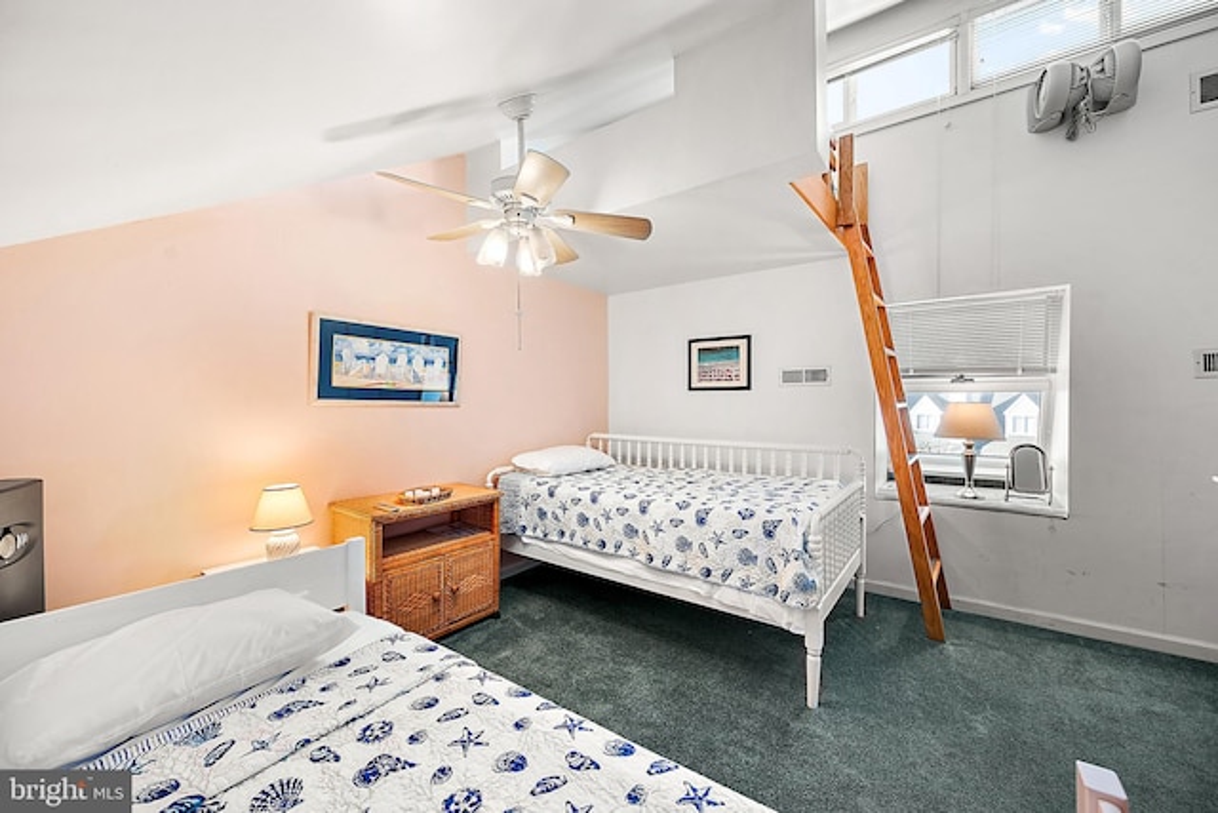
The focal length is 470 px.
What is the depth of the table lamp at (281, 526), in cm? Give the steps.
Edges: (281, 483), (281, 557)
True size: about 32.8 cm
Size in pixels = 557 - 483 = 74 px
Distance = focal length * true size / size in pixels = 470 * 32.8 / 74 = 208.3 cm
